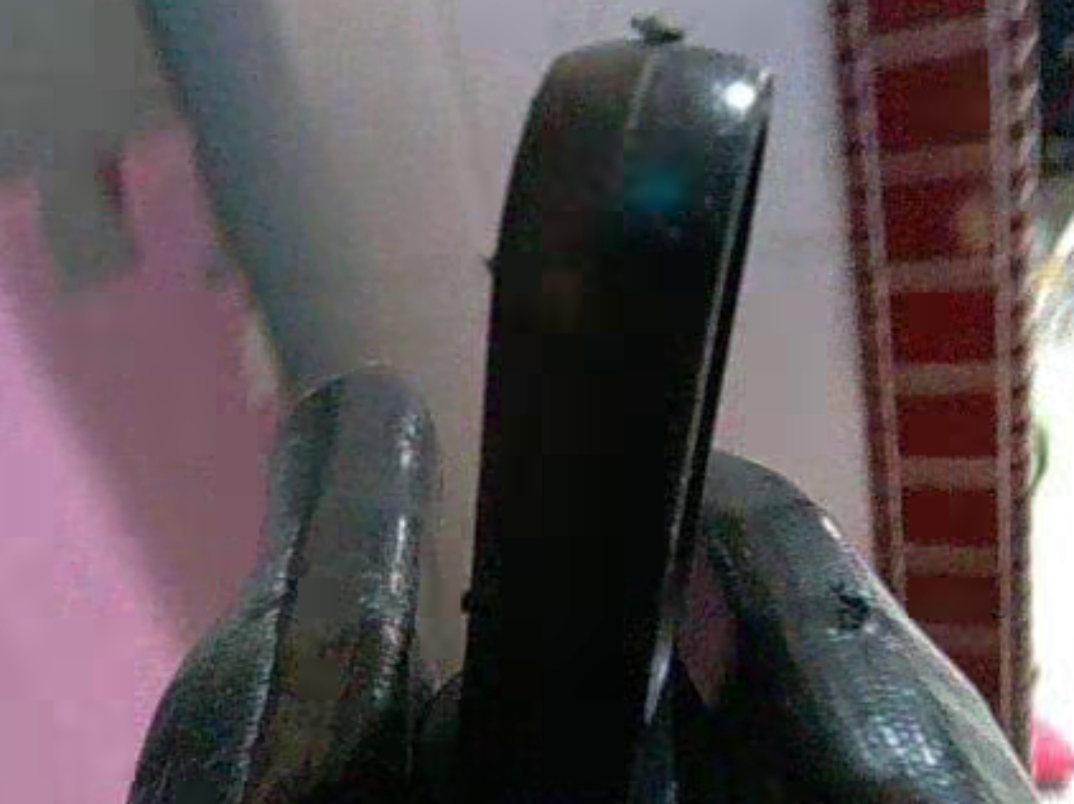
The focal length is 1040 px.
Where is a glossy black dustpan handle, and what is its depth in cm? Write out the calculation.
Position in the image: (640, 159)
Edge pixels: (484, 426), (702, 464)
Size in pixels = √((702 − 484)² + (464 − 426)²) = 221 px
Actual size ≈ 1.3 cm
Depth = focal length × actual size / size in pixels = 1040 × 1.3 / 221 = 6.1 cm
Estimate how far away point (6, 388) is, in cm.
39.6
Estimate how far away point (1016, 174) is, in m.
0.426
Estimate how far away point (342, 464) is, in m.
0.077
